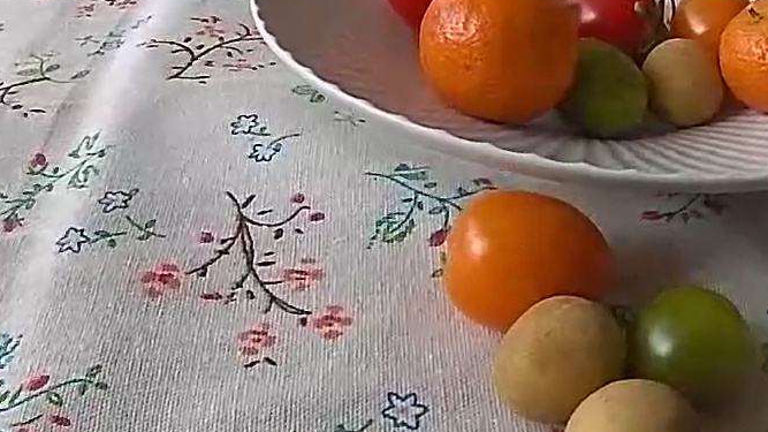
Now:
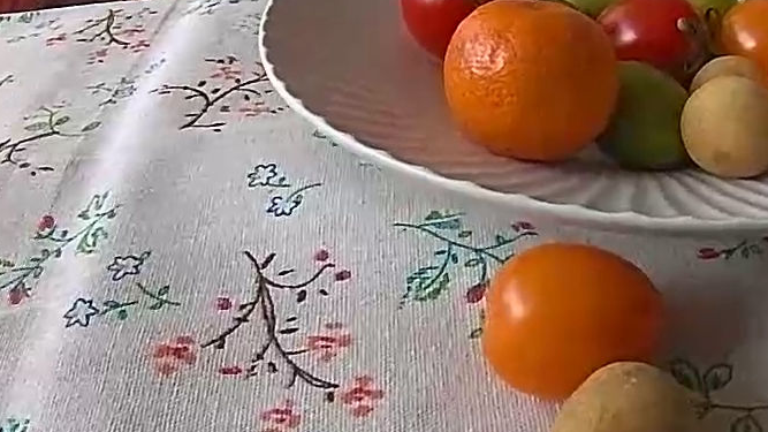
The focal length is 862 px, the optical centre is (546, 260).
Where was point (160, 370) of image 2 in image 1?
[147, 293]
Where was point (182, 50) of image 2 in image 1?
[168, 8]
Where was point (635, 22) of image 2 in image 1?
[595, 3]
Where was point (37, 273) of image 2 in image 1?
[29, 205]
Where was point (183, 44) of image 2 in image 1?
[169, 3]
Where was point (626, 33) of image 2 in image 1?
[587, 13]
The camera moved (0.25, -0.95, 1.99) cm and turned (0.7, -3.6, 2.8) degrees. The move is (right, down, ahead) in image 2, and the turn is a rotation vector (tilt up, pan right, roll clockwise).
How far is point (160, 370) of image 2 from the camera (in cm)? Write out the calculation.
In image 1: (147, 293)
Lens distortion: too large to triangulate
Depth ≈ 17.6 cm
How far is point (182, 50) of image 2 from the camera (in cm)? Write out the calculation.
In image 1: (168, 8)
Lens distortion: too large to triangulate
Depth ≈ 29.2 cm
